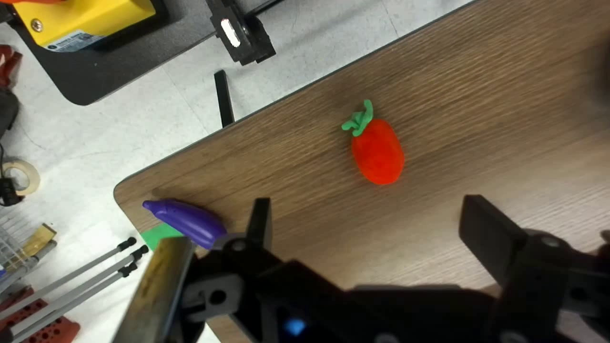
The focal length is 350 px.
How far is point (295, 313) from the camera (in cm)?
8.3
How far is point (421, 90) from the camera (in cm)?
32.7
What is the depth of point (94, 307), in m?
1.346
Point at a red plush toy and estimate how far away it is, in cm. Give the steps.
Location: (379, 152)
Edges: (360, 111), (390, 183)
Span in the image = √((390 − 360)² + (183 − 111)²) = 78 px
Actual span ≈ 6.7 cm
Depth = focal length × actual span / span in the image = 350 × 6.7 / 78 = 30.1 cm
